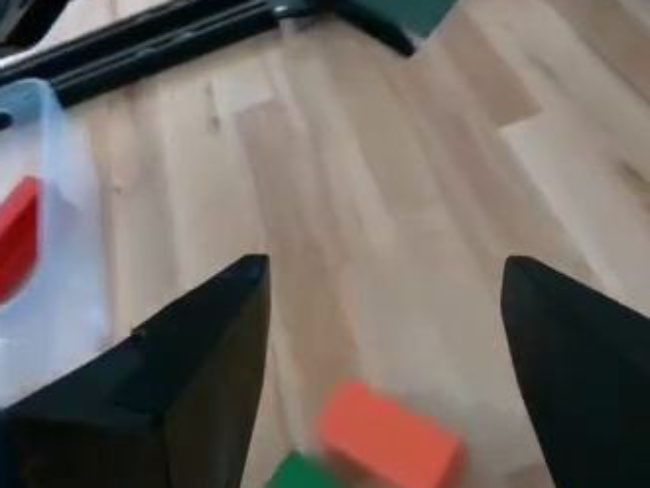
Input: What's the distance between the red block at (371, 433) and the green block at (302, 487)? Roughly is fine. Don't use digits.
Output: Four centimetres.
Input: More than 1 centimetre wide: is that true of the red block at (371, 433)? (yes/no)
Output: Yes.
Input: The red block at (371, 433): how long? Roughly is fine. Don't use digits.
Output: Six centimetres.
Input: Tell me the distance from the viewpoint to the red block at (371, 433). Roughly is fine. Don't use digits.
Output: Twenty-eight centimetres.
